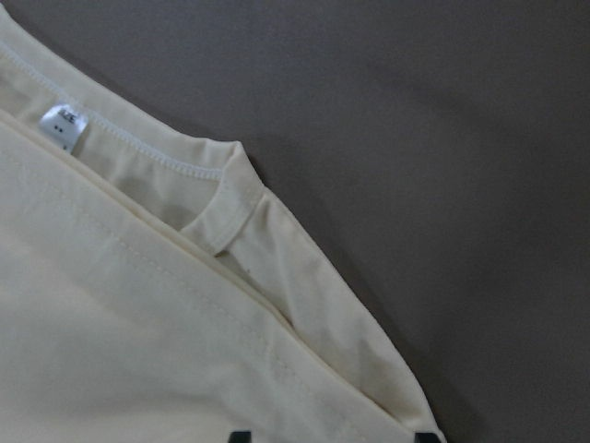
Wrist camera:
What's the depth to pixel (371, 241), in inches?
6.7 inches.

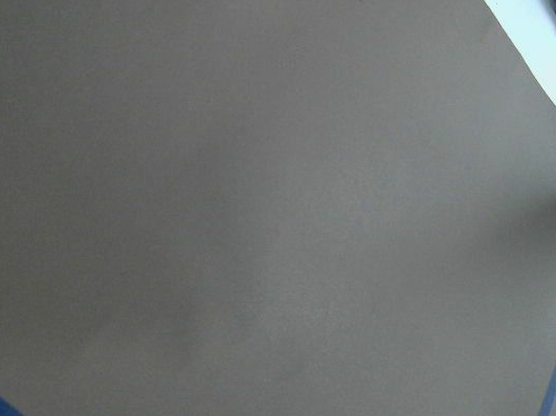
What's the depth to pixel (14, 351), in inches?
6.9 inches.

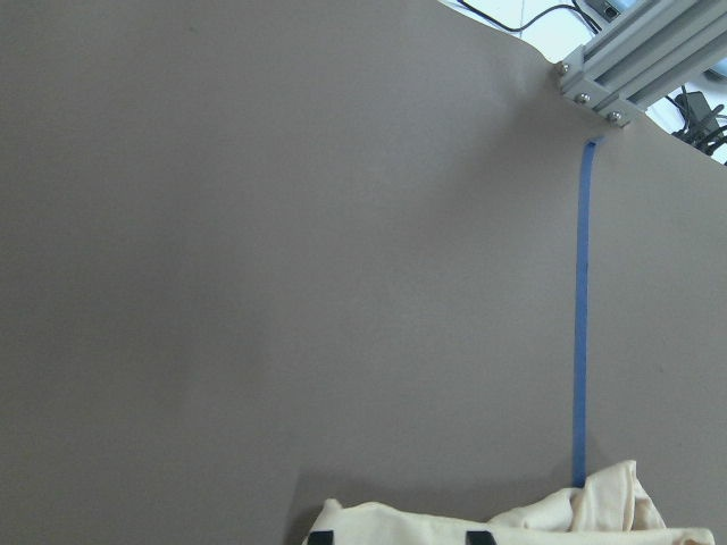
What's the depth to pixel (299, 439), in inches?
9.8 inches.

